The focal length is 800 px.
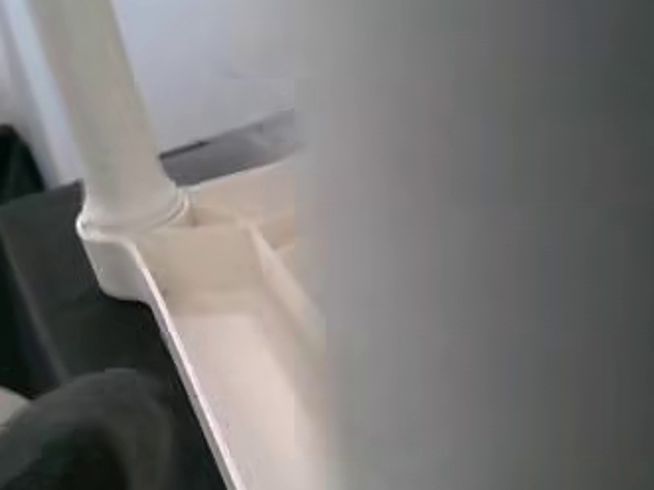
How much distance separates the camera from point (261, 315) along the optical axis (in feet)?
1.177

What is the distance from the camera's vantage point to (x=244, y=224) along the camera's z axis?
1.390 feet

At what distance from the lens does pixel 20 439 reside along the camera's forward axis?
3.15 inches

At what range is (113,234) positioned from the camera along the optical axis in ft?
1.453

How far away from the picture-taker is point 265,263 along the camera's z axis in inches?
15.36

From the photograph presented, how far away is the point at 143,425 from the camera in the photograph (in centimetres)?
9.3

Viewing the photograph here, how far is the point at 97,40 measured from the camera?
1.453ft
